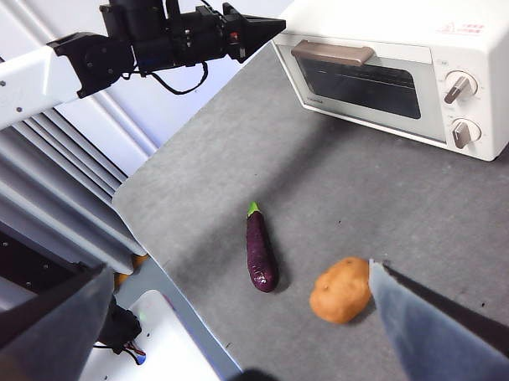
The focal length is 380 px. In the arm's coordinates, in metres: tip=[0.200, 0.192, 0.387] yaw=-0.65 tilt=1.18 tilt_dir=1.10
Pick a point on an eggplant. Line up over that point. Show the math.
Eggplant: pixel (260, 248)
Going straight down, the gripper lands: below the image
Offset right in the image: about -0.120 m
Offset up in the image: about 0.275 m
Image right, in the arm's axes = (cos(yaw), sin(yaw)) = (cos(-0.65), sin(-0.65)) = (0.796, -0.605)
Image up, in the arm's axes = (-sin(yaw), cos(yaw)) = (0.605, 0.796)
Move = offset right * image right + offset up * image up = -0.120 * (0.796, -0.605) + 0.275 * (0.605, 0.796) = (0.071, 0.292) m
Goal = tip + move = (0.200, 0.192) + (0.071, 0.292) = (0.271, 0.484) m
Distance to move = sqrt(0.071^2 + 0.292^2) = 0.301 m
Lined up before the move (within 0.02 m)? 0.301 >= 0.02, so no
